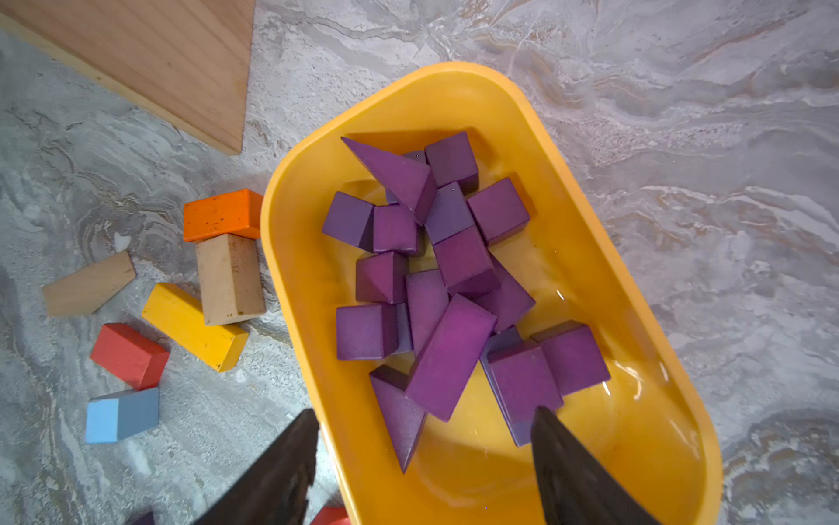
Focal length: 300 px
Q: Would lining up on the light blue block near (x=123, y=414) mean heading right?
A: no
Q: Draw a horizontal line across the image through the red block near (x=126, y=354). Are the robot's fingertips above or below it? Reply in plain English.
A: The robot's fingertips appear below the red block near (x=126, y=354) in the image.
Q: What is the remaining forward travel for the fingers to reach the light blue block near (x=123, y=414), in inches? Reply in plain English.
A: To be level with the light blue block near (x=123, y=414), the gripper must still advance 3.4 in.
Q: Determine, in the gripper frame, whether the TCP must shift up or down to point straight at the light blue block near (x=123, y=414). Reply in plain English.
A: For pointing at the light blue block near (x=123, y=414), the required vertical shift in the end effector's frame is down.
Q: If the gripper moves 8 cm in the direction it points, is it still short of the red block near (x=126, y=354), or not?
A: yes
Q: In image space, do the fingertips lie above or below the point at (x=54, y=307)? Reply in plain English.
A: The fingertips appear below the point at (x=54, y=307) in the frame.
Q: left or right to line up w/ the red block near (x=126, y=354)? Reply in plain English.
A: To reach the red block near (x=126, y=354), the hand has to go left.
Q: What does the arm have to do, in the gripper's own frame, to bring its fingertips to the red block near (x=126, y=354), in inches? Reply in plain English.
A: The TCP reaches the red block near (x=126, y=354) after a tool-frame translation of 9.6 in to the left, 3.4 in down and 4.7 in forward.
